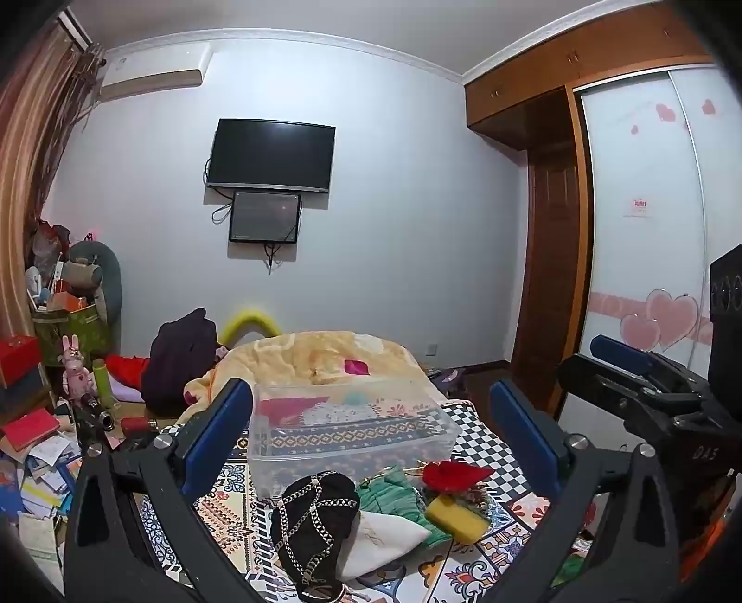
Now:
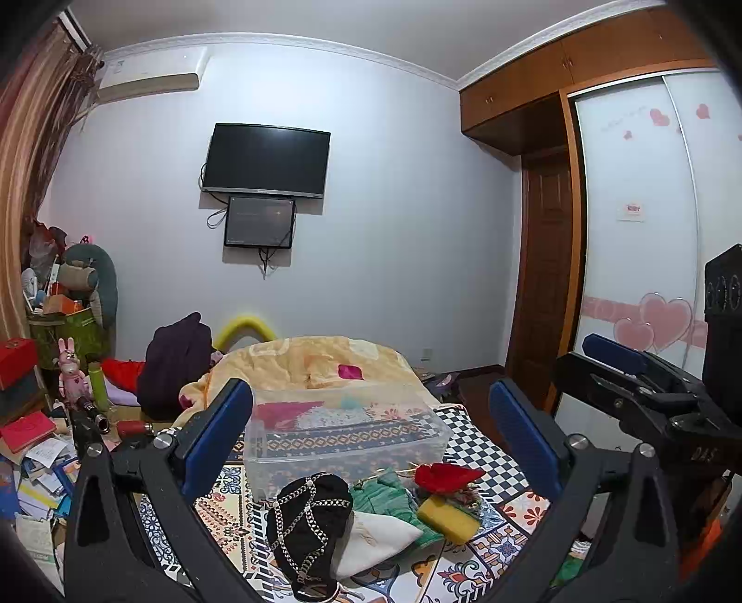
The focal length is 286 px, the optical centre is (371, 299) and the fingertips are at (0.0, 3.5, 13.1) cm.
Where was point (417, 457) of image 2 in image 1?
[424, 455]
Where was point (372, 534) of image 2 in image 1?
[378, 534]
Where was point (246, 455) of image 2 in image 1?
[250, 452]
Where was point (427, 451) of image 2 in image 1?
[434, 448]
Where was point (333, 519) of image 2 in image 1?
[339, 520]
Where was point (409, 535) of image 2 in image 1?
[417, 536]
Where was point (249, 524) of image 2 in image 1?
[253, 524]
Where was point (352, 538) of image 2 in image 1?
[358, 539]
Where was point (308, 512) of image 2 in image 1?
[313, 512]
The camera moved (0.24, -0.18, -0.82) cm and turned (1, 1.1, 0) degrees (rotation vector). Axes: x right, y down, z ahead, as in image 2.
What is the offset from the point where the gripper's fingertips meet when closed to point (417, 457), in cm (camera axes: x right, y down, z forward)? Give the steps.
In image 1: (424, 455)
Lens distortion: too large to triangulate
Estimated depth ≈ 31.5 cm
Right of the camera ≈ 5.7 cm
Down from the camera ≈ 19.8 cm
Offset = (right, down, depth) - fingertips = (5.7, 19.8, 31.5) - (0.0, 3.5, 13.1) = (5.7, 16.3, 18.4) cm
Would the fingertips close on that exact spot? no
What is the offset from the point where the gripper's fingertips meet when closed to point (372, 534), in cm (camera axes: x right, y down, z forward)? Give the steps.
In image 1: (378, 534)
Lens distortion: too large to triangulate
Estimated depth ≈ 19.5 cm
Right of the camera ≈ 0.1 cm
Down from the camera ≈ 21.4 cm
Offset = (right, down, depth) - fingertips = (0.1, 21.4, 19.5) - (0.0, 3.5, 13.1) = (0.1, 17.9, 6.4) cm
Would the fingertips close on that exact spot? no
